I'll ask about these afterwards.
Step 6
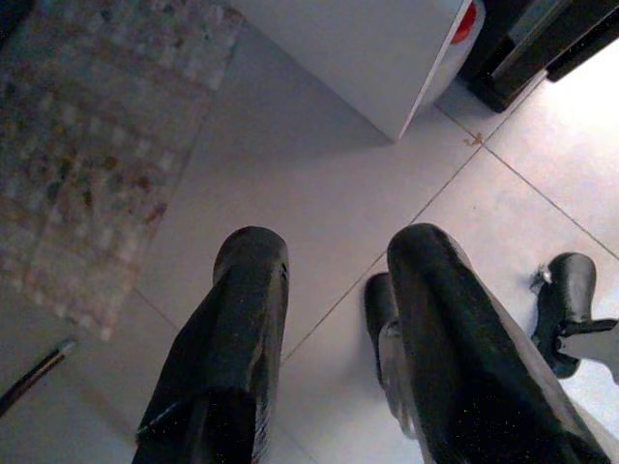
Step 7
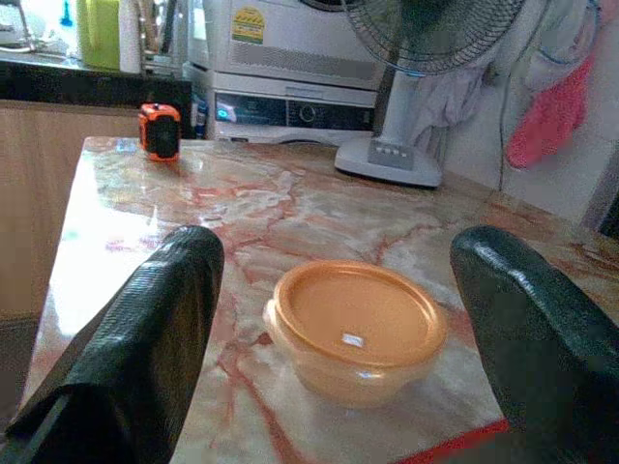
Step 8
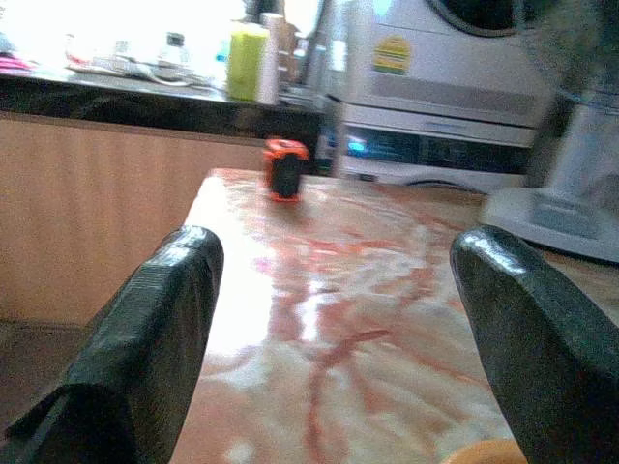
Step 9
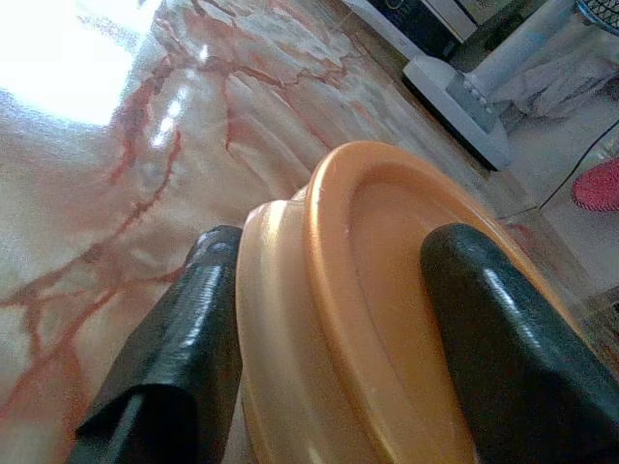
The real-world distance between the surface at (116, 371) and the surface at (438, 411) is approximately 59 mm.
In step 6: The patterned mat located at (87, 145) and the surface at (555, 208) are 794 mm apart.
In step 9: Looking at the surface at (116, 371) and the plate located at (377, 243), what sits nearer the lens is the surface at (116, 371).
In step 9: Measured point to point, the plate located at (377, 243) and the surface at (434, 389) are 39 mm apart.
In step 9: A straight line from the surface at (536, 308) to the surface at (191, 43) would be 221 mm long.
